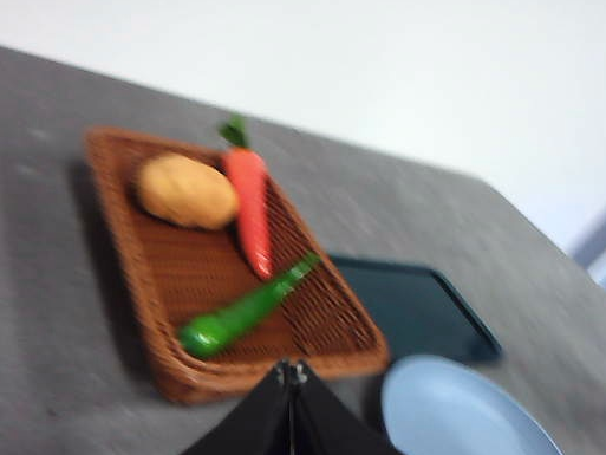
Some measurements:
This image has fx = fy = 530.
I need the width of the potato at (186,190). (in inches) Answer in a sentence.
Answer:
To grasp the potato at (186,190), the gripper must open about 2.4 in.
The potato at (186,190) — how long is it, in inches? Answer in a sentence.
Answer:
End to end, the potato at (186,190) spans about 3.8 in.
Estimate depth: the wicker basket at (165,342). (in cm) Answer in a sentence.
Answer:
Along the camera's viewing axis, the wicker basket at (165,342) is 32.1 cm out.
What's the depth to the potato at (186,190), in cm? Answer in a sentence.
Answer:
Relative to the camera, the potato at (186,190) sits at a depth of 47.3 cm.
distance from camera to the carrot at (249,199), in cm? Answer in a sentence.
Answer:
Along the camera's viewing axis, the carrot at (249,199) is 51.4 cm out.
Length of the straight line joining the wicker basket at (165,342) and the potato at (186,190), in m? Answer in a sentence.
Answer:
The direct distance between the wicker basket at (165,342) and the potato at (186,190) works out to 0.191 m.
